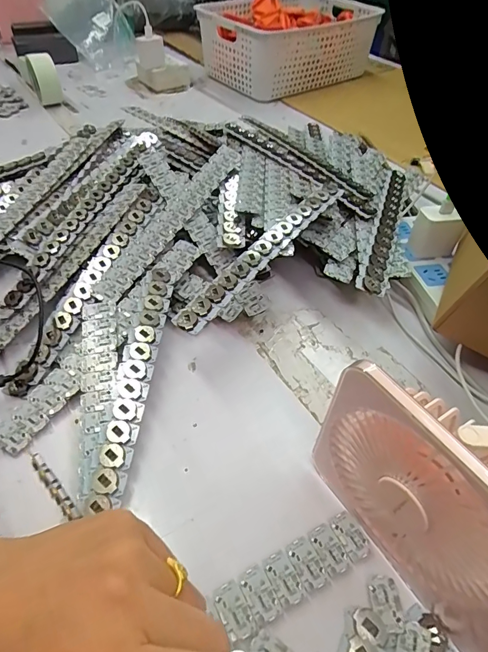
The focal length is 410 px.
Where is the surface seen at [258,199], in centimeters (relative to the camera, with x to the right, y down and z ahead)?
(1.6, -14.1, 45.3)

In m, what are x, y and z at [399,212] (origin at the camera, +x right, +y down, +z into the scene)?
(0.185, -0.135, 0.485)

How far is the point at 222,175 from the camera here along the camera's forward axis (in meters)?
0.48

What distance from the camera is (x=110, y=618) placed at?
0.14 m

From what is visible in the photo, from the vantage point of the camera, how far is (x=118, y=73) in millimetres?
942

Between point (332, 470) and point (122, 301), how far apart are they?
24.3cm

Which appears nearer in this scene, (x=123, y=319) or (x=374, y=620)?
(x=374, y=620)

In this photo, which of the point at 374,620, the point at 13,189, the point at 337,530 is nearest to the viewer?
the point at 374,620

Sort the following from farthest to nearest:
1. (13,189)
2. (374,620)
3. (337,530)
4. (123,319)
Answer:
(13,189) > (123,319) > (337,530) > (374,620)

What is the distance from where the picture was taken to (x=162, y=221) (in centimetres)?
44.2

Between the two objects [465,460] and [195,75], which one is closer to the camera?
[465,460]

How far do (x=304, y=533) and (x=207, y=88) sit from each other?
0.88m

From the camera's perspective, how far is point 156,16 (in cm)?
100.3

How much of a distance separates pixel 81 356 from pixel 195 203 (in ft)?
0.69

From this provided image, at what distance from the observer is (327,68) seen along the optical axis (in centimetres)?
84.4

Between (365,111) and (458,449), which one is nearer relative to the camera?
(458,449)

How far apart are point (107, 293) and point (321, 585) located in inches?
11.84

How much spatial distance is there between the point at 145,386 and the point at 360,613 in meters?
0.22

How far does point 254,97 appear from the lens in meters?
0.82

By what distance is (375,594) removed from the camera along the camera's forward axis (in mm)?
265

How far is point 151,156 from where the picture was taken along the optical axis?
19.38 inches

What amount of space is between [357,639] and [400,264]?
32.5cm

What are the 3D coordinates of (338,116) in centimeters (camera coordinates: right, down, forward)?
(22.3, -49.3, 95.3)
